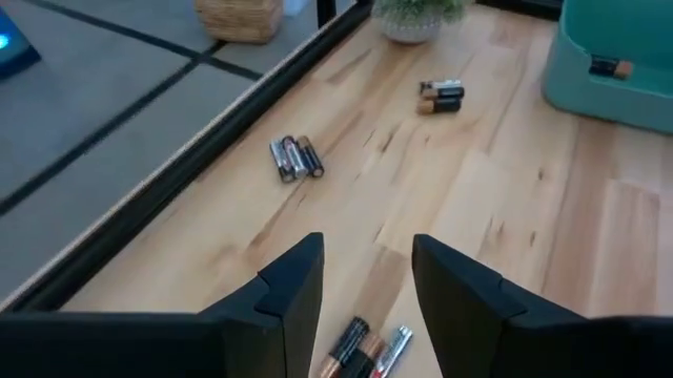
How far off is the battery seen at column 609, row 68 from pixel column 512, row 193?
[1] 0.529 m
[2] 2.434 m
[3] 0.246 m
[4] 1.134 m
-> [3]
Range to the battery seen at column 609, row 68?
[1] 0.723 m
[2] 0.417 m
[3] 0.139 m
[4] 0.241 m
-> [2]
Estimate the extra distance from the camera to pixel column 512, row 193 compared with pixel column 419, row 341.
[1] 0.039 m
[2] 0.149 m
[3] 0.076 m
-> [3]
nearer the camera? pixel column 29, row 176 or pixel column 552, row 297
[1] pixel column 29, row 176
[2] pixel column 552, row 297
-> [2]
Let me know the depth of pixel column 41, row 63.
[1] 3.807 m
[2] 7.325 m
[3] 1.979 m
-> [3]
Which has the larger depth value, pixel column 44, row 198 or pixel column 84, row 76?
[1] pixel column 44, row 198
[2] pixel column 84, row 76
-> [2]
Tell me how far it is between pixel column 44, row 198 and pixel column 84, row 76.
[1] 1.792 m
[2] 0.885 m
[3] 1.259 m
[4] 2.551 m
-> [2]
